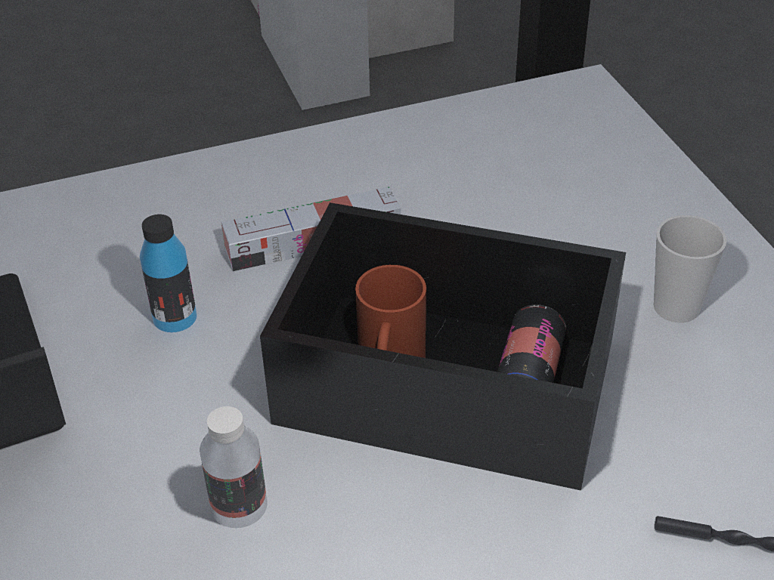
does the camera sit more than 50 cm from the bottle at pixel (233, 470)
A: No
B: Yes
B
does the camera sit more than 60 cm from the mug at pixel (394, 323)
A: Yes
B: No
A
Compute the depth of the surface at (379, 220) in camera coordinates.
A: 76.5 cm
B: 115.8 cm
B
The surface at (343, 529) is how far from the camera?
A: 102.5 cm
B: 213.7 cm
A
How far is it from the bottle at pixel (233, 470) over to the mug at pixel (394, 323)?
A: 13.4 cm
B: 22.0 cm
B
At what distance from the camera does the surface at (474, 386) appear?
A: 100.0 cm
B: 29.9 cm
C: 54.7 cm
A
